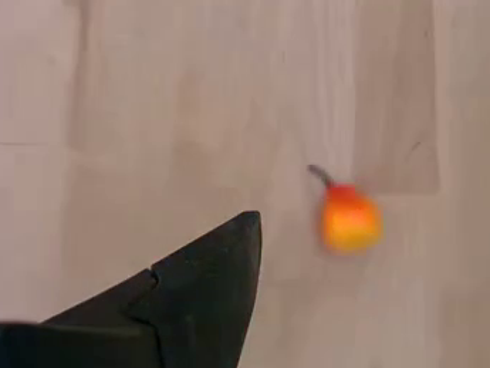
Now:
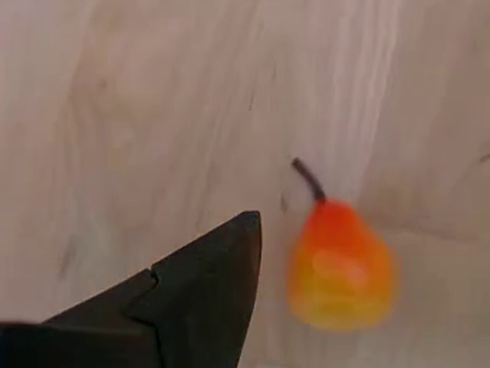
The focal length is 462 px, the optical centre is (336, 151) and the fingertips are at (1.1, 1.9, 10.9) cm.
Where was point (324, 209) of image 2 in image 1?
[333, 190]
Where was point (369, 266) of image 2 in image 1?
[366, 214]
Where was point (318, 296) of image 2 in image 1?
[340, 237]
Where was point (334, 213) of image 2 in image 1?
[339, 191]
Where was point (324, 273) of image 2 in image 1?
[341, 224]
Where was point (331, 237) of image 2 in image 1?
[341, 205]
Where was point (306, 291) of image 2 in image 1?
[332, 237]
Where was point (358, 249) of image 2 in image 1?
[357, 208]
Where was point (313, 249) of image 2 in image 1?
[332, 213]
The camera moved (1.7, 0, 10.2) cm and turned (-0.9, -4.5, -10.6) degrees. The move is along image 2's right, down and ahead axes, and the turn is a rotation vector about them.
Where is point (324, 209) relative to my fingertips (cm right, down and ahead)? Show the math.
Match in image 1: (333, 190)
Lens distortion: small
Without the rotation = (333, 190) rotated by (0.9, 4.5, 10.6) degrees = (363, 185)
Parallax in x = 363 - 324 = 39 px
Pixels from centre = 363 - 336 = 27 px
Depth = (focal length · move right - pixels from centre · move ahead) / parallax = (462 · 1.7 - 27 · 10.2) / 39 = (785.4 - 275.4) / 39 = 510 / 39 = 13.1 cm
Right of the camera = (x - centre x) · depth / focal length = (324 - 336) · 13.1 / 462 = -0.3 cm
Down from the camera = (y - centre y) · depth / focal length = (209 - 151) · 13.1 / 462 = 1.6 cm
From the fingertips = (right, down, depth) - fingertips = (-0.3, 1.6, 13.1) - (1.1, 1.9, 10.9) = (-1.4, -0.3, 2.2) cm
Would closing now pinch that exact spot? no
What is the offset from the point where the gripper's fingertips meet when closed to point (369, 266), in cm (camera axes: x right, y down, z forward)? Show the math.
Match in image 1: (366, 214)
Lens distortion: small
Without the rotation = (366, 214) rotated by (0.9, 4.5, 10.6) degrees = (391, 215)
Parallax in y = 215 - 266 = -51 px
Pixels from centre = 215 - 151 = 64 px
Depth = (focal length · move down - pixels from centre · move ahead) / parallax = (462 · 0 - 64 · 10.2) / (-51) = (0 - 652.8) / (-51) = -652.8 / (-51) = 12.8 cm
Right of the camera = (x - centre x) · depth / focal length = (369 - 336) · 12.8 / 462 = 0.9 cm
Down from the camera = (y - centre y) · depth / focal length = (266 - 151) · 12.8 / 462 = 3.2 cm
From the fingertips = (right, down, depth) - fingertips = (0.9, 3.2, 12.8) - (1.1, 1.9, 10.9) = (-0.2, 1.3, 1.9) cm
Would closing now pinch that exact spot? no
